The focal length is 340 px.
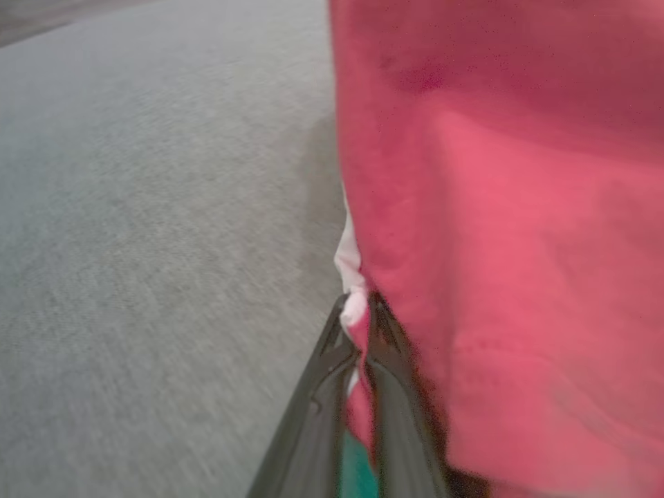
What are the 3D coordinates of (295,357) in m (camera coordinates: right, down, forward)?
(-0.011, 0.032, 0.099)

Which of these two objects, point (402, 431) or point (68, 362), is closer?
point (402, 431)

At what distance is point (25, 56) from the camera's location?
286 mm

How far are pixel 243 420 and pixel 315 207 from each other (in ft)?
0.27

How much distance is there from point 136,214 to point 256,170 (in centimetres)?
5.2

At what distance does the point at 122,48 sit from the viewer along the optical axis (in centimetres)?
27.7

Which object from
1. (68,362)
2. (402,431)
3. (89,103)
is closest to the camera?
(402,431)

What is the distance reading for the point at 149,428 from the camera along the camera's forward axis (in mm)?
91

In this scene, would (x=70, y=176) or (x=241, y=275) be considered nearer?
(x=241, y=275)

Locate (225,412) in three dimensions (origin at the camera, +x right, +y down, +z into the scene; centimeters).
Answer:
(-2.9, 4.5, 9.1)

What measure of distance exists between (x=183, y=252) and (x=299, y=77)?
0.14 m

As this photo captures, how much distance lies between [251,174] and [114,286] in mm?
70

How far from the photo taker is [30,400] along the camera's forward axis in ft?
0.33

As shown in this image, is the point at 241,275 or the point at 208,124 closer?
the point at 241,275

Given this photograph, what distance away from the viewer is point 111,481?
0.08 m

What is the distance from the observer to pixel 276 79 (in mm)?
217

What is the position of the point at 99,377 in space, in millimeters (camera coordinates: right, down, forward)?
(-69, 38, 102)

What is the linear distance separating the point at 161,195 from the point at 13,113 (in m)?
0.15

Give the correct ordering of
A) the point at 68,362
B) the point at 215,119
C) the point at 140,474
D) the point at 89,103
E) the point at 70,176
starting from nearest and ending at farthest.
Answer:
1. the point at 140,474
2. the point at 68,362
3. the point at 70,176
4. the point at 215,119
5. the point at 89,103

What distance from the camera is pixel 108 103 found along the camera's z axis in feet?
0.69

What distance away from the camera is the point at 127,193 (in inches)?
6.08

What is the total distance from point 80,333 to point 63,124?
146 millimetres

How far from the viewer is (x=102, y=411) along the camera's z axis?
0.313 ft
